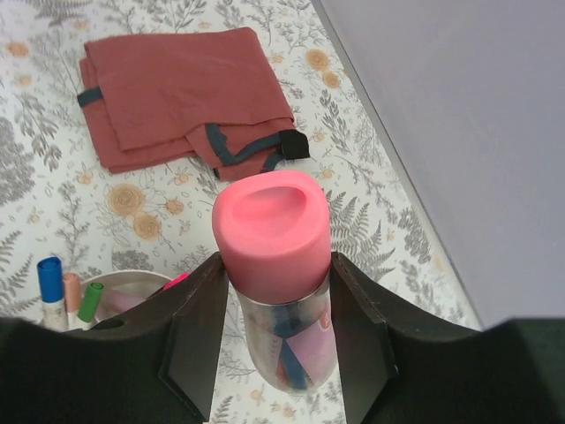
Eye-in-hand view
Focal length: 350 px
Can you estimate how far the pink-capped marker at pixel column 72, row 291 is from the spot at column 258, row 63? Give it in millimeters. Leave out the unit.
363
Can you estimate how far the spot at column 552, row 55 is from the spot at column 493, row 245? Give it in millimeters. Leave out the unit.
228
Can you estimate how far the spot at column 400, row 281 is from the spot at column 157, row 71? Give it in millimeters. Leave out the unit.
413
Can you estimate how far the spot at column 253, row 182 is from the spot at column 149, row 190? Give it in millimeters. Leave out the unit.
333
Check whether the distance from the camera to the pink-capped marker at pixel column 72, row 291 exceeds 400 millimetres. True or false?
false
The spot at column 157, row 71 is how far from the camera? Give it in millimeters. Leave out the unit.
427
